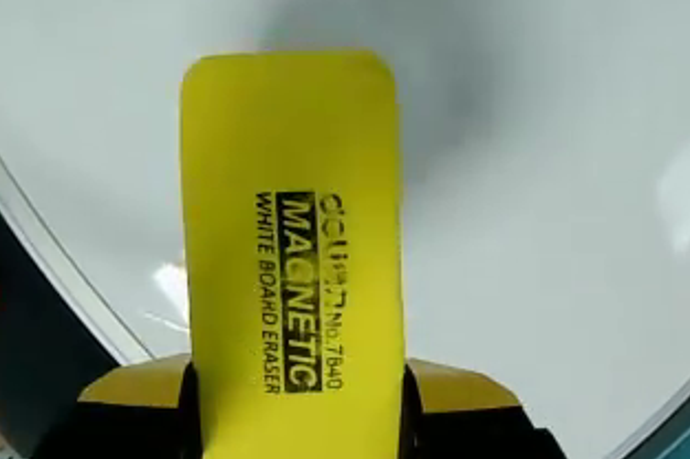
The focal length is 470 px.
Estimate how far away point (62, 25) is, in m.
0.18
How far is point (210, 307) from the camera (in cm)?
8.6
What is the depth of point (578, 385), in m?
0.20
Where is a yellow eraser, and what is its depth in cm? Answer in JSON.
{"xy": [292, 164], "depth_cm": 8.9}
